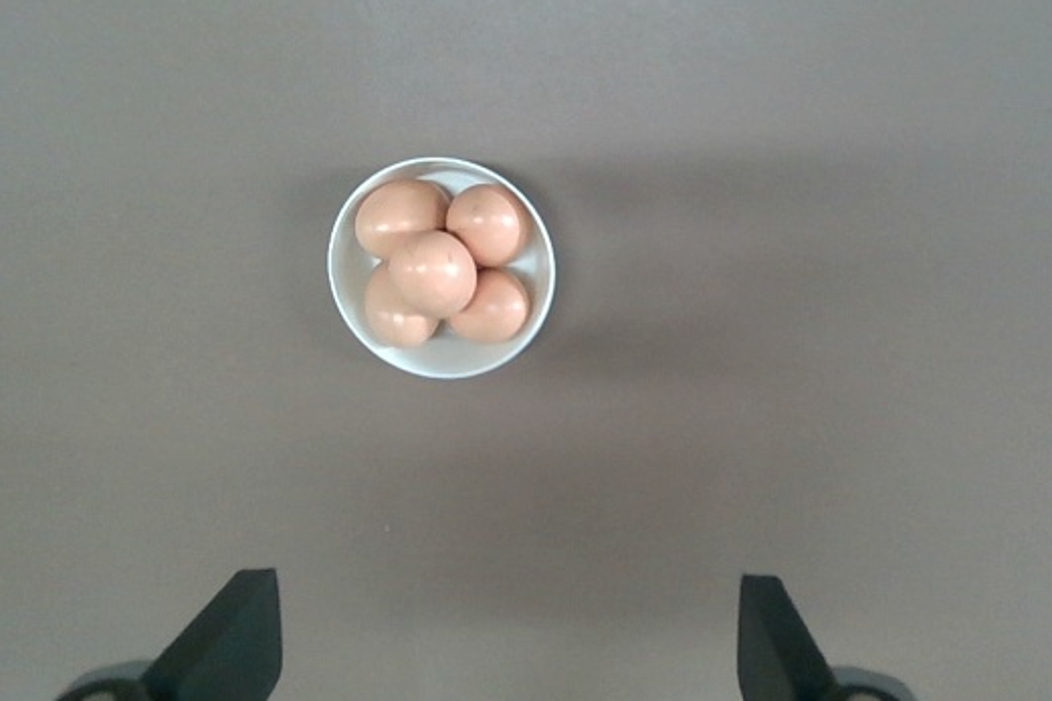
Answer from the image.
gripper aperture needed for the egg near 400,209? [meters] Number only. 0.029
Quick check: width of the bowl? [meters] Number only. 0.122
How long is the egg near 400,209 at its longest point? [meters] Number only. 0.050
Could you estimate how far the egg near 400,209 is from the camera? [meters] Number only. 0.399
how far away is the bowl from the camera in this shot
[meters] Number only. 0.435
